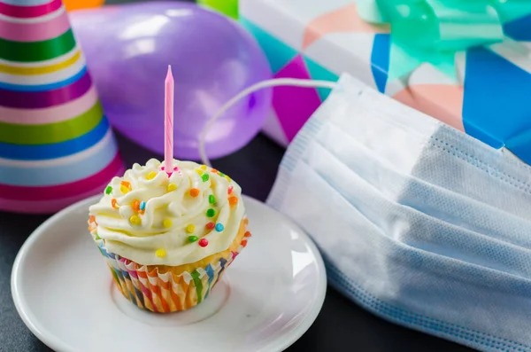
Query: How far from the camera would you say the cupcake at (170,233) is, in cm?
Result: 45.9 cm, roughly.
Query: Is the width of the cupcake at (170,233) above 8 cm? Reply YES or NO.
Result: NO
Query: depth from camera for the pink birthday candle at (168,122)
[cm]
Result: Roughly 46.7 cm.
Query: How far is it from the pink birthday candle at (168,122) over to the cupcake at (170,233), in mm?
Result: About 49 mm apart.
